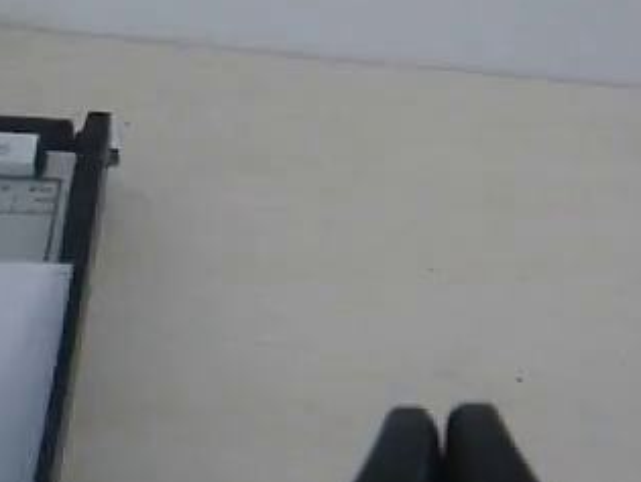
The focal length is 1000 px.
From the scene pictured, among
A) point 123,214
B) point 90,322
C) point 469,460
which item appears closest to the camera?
point 469,460

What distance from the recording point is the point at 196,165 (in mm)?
488

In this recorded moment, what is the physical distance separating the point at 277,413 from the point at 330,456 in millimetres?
27

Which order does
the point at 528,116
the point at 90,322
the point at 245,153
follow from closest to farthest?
1. the point at 90,322
2. the point at 245,153
3. the point at 528,116

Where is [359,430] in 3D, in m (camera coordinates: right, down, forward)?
(0.015, 0.072, 0.387)

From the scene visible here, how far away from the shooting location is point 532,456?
1.267 feet

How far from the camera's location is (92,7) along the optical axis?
1.780 ft

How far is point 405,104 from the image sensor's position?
54.4 centimetres

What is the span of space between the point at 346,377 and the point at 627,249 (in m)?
0.167

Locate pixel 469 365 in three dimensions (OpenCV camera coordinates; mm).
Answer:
(62, 52, 416)

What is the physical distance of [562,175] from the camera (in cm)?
51.5

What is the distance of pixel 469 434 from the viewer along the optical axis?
106 mm

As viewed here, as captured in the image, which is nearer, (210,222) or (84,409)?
(84,409)

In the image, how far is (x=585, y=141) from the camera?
540mm

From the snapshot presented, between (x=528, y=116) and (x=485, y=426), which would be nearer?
(x=485, y=426)

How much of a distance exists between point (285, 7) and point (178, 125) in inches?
3.60

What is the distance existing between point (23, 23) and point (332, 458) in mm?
306

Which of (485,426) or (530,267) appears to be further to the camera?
(530,267)

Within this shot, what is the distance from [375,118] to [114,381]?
0.689 feet

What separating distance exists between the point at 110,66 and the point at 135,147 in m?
0.067

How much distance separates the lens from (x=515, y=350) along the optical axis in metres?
0.424

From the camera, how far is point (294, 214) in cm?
47.1

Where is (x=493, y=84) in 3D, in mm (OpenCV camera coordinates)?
(99, -91, 569)
